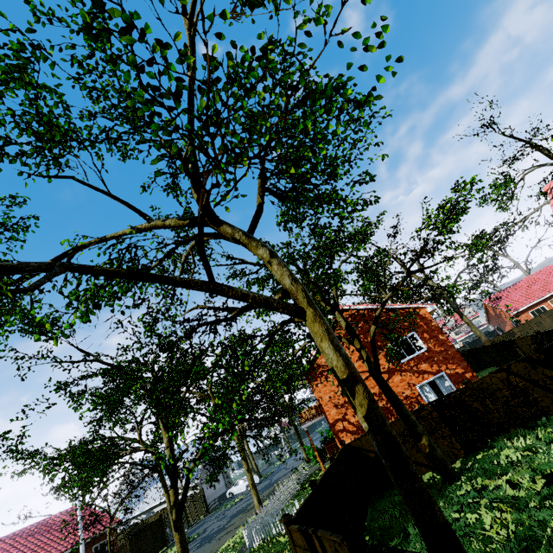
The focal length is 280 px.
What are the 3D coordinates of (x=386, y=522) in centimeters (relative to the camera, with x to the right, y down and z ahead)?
(422, 942, 1059)

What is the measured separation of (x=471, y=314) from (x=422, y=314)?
6371 centimetres

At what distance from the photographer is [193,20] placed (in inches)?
247

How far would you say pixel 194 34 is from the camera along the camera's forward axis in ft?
21.1

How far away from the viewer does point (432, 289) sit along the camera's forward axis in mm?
13250

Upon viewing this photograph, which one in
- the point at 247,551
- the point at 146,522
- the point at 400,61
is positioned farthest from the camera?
the point at 146,522

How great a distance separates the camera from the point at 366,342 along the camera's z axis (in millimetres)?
20219

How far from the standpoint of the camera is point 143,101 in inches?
153

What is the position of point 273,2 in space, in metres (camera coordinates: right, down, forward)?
(-0.04, -3.77, 3.80)

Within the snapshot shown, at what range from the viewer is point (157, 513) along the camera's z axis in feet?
113

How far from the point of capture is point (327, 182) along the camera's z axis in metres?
9.02

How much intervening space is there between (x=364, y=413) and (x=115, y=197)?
8.41 meters

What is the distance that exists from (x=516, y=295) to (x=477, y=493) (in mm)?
41609

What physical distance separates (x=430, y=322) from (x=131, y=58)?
20867 mm

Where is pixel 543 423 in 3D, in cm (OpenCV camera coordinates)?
(1109, 613, 1150)

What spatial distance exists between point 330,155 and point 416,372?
16307 millimetres

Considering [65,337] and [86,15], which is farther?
[65,337]

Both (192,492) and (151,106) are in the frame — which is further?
(192,492)

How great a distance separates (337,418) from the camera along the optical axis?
767 inches

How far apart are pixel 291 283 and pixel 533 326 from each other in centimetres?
3781

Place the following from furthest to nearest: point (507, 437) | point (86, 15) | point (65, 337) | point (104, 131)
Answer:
point (507, 437) → point (104, 131) → point (65, 337) → point (86, 15)

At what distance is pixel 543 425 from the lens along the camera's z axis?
10898 millimetres
